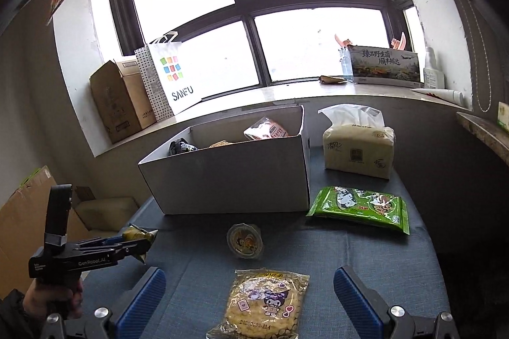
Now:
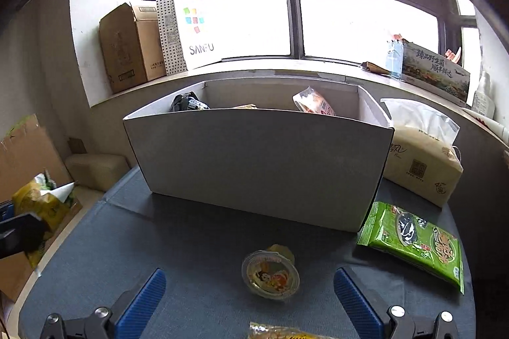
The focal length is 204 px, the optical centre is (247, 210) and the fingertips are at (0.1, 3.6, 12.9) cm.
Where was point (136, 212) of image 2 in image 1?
[156, 229]
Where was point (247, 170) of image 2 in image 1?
[225, 184]
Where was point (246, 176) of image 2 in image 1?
[225, 189]
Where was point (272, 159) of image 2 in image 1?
[237, 174]
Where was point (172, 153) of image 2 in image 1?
[176, 183]
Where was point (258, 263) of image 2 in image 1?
[235, 233]
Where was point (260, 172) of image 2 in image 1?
[233, 184]
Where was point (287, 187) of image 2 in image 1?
[251, 190]
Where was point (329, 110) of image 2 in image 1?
[279, 131]
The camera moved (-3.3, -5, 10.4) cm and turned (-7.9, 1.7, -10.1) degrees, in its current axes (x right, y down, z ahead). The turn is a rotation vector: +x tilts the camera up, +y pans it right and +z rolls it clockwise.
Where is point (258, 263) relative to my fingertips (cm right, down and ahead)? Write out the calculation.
In image 1: (235, 233)
Lens distortion: small
With the camera's turn undone = (235, 233) rotated by (7.9, -1.7, 10.1) degrees = (228, 202)
Disparity in y = 202 - 263 = -61 px
Pixels from centre = 202 - 210 = -8 px
Depth = (focal length * move down - pixels from centre * move ahead) / disparity = (204 * (-5) - (-8) * 10.4) / (-61) = (-1020 - (-83.2)) / (-61) = -936.8 / (-61) = 15.4 cm
Right of the camera = (x - centre x) * depth / focal length = (258 - 247) * 15.4 / 204 = 0.8 cm
Down from the camera = (y - centre y) * depth / focal length = (263 - 210) * 15.4 / 204 = 4.0 cm
From the fingertips = (right, down, depth) - fingertips = (0.8, 4.0, 15.4) - (0.1, 3.6, 12.9) = (0.7, 0.4, 2.5) cm
Between the fingers? no
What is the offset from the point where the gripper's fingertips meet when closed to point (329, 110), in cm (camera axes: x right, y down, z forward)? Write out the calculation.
In image 1: (279, 131)
Lens distortion: too large to triangulate
Depth ~ 23.9 cm
Right of the camera ~ 11.2 cm
Down from the camera ~ -13.8 cm
From the fingertips = (right, down, depth) - fingertips = (11.2, -13.8, 23.9) - (0.1, 3.6, 12.9) = (11.1, -17.4, 11.0) cm
Between the fingers? no
